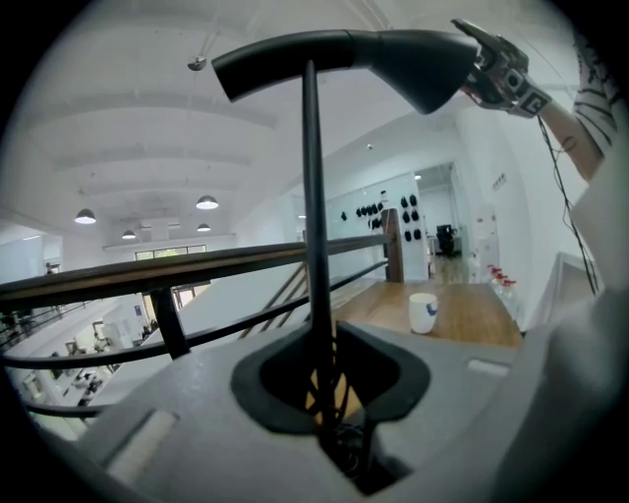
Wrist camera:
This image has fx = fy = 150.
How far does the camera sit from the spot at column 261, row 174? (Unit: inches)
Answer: ~155.7 in
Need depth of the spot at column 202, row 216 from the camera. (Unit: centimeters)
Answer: ~564.0 cm
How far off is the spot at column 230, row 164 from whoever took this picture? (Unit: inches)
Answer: ~147.7 in
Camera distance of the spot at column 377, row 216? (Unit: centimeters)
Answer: ~397.2 cm
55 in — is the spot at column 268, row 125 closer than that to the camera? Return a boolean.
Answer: false
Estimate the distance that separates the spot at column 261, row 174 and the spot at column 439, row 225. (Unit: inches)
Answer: ~237.4 in
